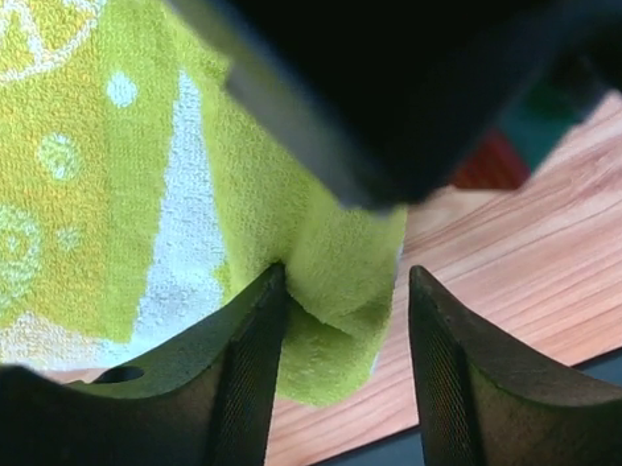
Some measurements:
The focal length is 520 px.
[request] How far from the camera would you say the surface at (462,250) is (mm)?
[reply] 152mm.
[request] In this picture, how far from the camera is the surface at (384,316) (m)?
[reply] 0.142m.
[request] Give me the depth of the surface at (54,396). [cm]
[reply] 4.1cm.
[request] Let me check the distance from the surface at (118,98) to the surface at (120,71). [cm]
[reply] 0.7cm.
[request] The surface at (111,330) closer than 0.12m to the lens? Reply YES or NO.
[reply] NO.
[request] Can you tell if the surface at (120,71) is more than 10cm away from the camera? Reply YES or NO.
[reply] YES.
